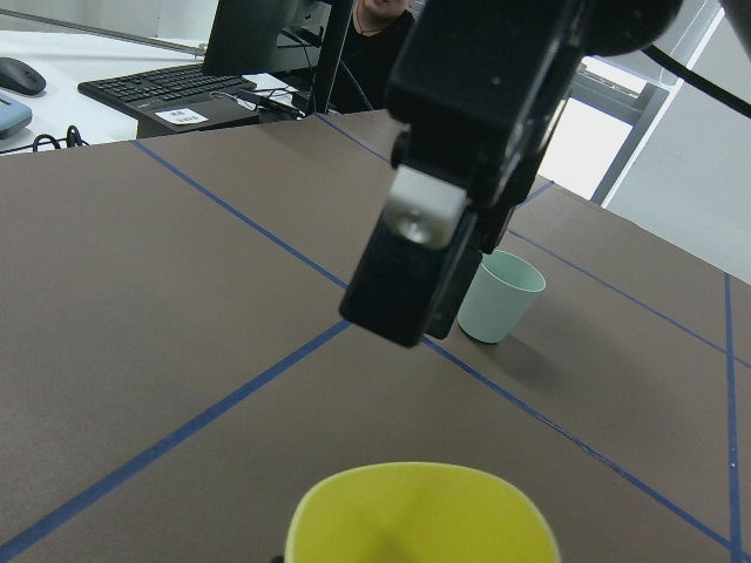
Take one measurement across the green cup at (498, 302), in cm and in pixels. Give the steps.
Physical size ≈ 10.4 cm
Edge pixels: (480, 341), (520, 259)
Apparent size = sqrt((520 - 480)^2 + (341 - 259)^2) = 91 px
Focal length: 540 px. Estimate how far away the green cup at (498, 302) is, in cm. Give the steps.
Distance from the camera = focal length * physical size / apparent size = 540 * 10.4 / 91 = 61.7 cm
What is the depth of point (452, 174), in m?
0.126
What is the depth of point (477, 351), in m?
0.588
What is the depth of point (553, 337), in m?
0.670
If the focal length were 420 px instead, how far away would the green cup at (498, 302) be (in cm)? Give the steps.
Distance from the camera = focal length * physical size / apparent size = 420 * 10.4 / 91 = 48.0 cm
